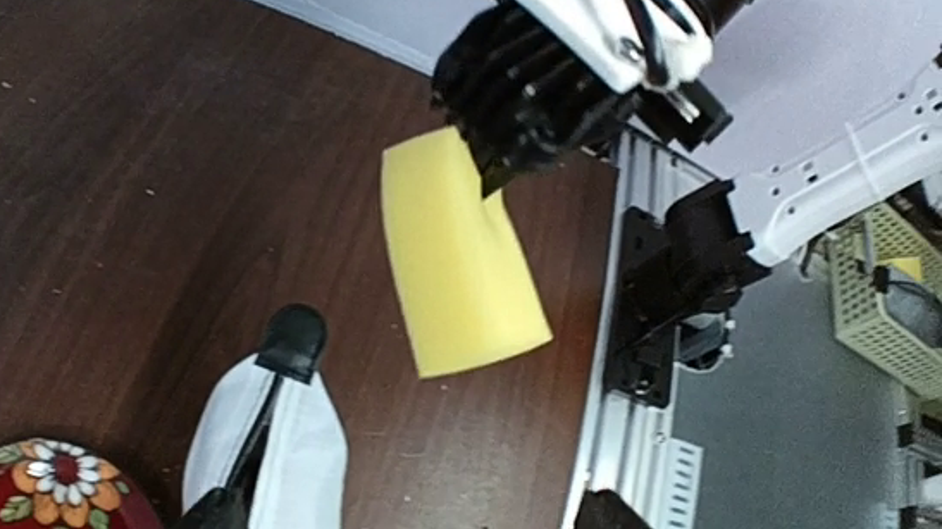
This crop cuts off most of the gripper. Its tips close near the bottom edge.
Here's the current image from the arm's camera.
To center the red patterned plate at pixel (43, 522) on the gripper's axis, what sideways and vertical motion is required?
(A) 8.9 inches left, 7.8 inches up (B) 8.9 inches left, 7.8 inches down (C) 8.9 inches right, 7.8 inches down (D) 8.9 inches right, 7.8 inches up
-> B
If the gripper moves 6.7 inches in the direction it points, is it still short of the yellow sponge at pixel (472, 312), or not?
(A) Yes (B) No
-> B
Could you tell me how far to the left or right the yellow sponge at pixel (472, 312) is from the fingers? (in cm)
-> 1.9 centimetres right
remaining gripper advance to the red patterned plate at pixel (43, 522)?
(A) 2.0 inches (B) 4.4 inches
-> B
